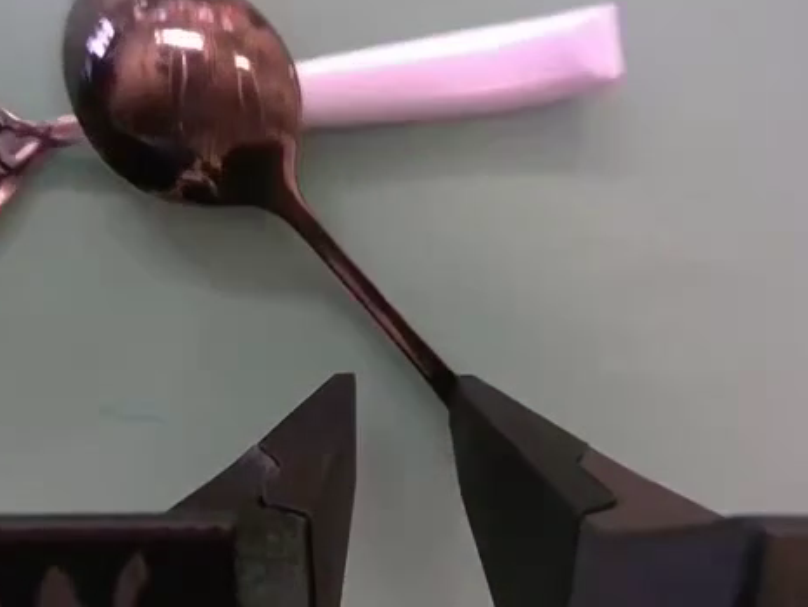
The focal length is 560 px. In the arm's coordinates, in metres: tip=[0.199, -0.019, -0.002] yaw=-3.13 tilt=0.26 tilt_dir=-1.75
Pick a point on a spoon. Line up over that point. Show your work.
Spoon: at (185, 87)
Spot straight below the gripper: (399, 384)
Error right in the image: about -0.040 m
Error up in the image: about 0.056 m
Image right, in the arm's axes = (cos(yaw), sin(yaw)) = (cos(-3.13), sin(-3.13)) = (-1.000, -0.012)
Image up, in the arm's axes = (-sin(yaw), cos(yaw)) = (0.012, -1.000)
Move = error right * image right + error up * image up = -0.040 * (-1.000, -0.012) + 0.056 * (0.012, -1.000) = (0.041, -0.056) m
Target = tip + move = (0.199, -0.019) + (0.041, -0.056) = (0.240, -0.075) m
Distance to move = sqrt(0.041^2 + (-0.056)^2) = 0.069 m
Lined up to begin with (within 0.02 m)? 0.069 >= 0.02, so no
